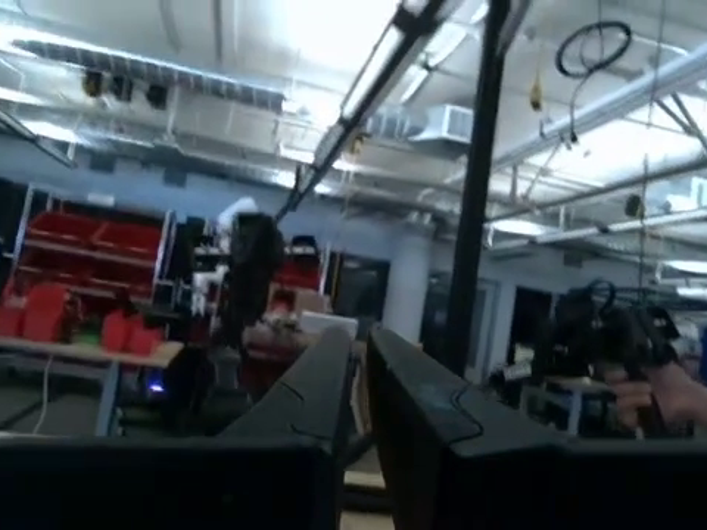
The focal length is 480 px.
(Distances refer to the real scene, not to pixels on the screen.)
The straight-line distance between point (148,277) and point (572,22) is 3.6 meters.
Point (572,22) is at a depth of 3.2 meters.
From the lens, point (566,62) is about 3.5 meters away.
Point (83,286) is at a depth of 3.6 meters.
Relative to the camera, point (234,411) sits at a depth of 0.7 meters.
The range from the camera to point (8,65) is 4.1 meters.
